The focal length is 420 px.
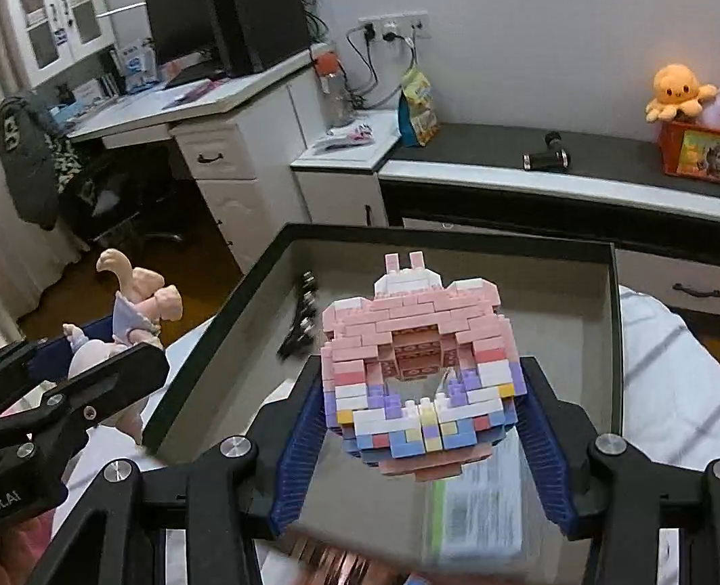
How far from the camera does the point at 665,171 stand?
867 mm

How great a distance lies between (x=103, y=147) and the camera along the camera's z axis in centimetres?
154.4

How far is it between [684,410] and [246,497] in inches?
10.76

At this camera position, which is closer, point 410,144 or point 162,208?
point 410,144

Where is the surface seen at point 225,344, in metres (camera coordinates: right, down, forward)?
(-0.106, 0.042, 0.315)

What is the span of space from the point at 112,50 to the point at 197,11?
1033mm

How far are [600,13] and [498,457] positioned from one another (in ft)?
3.95

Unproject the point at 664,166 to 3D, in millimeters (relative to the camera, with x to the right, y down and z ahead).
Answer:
(815, -333, 871)

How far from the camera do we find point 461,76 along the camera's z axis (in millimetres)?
1181

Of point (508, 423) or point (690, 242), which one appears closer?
point (508, 423)

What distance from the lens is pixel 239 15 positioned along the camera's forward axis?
3.276 feet

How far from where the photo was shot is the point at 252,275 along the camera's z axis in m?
0.34

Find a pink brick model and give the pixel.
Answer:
[420, 374]

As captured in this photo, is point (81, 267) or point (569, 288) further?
point (81, 267)

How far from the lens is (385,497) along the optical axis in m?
0.23

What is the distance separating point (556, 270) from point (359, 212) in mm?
1034

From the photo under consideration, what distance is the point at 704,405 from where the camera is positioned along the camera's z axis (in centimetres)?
20.3

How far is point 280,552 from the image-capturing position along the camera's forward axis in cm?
19.6
